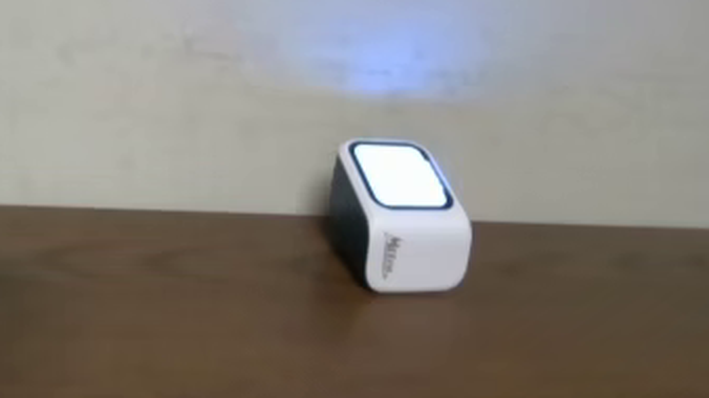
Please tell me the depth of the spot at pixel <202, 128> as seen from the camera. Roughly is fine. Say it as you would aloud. Six hundred three millimetres
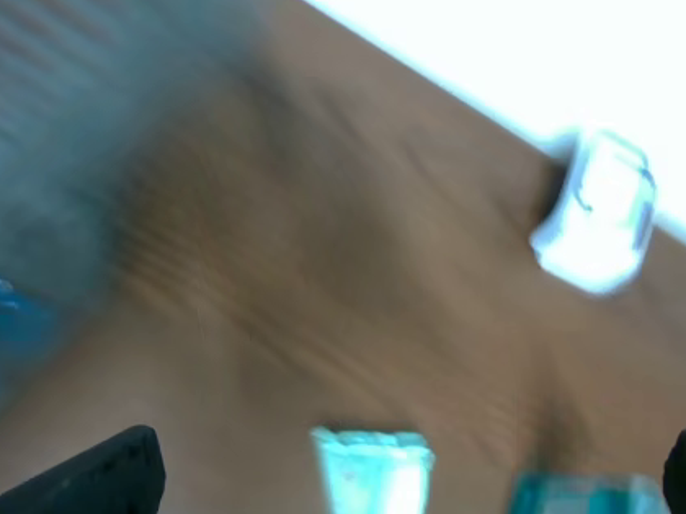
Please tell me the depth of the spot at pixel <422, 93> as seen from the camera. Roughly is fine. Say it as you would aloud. Five hundred seventy-four millimetres
